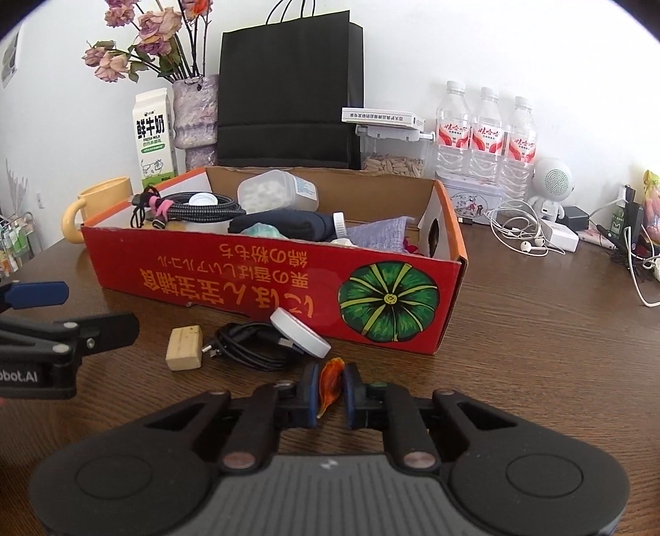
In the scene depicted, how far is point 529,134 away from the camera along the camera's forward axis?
0.390 meters

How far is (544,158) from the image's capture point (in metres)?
0.409

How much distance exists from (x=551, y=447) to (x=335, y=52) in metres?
0.516

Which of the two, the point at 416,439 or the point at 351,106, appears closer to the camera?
the point at 416,439

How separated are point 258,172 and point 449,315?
324mm

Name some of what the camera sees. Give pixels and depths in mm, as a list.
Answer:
- red box [268, 285]: 195 mm
- orange petal [330, 382]: 135 mm
- table [536, 351]: 198 mm

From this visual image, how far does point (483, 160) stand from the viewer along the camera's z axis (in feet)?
1.453

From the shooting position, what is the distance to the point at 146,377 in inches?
6.75

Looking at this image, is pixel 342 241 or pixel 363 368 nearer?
pixel 363 368

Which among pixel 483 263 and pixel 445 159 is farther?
pixel 445 159

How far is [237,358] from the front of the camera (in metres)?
0.170

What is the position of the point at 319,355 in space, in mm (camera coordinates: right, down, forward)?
(-7, 33, 173)

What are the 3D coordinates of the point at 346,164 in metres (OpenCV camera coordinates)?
(0.026, -0.214, 0.460)

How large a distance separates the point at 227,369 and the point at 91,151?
42.92 inches

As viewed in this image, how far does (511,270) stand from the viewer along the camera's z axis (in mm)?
303

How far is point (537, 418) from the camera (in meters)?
0.148

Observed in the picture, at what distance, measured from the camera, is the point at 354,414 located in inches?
3.61

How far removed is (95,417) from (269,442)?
0.158 metres
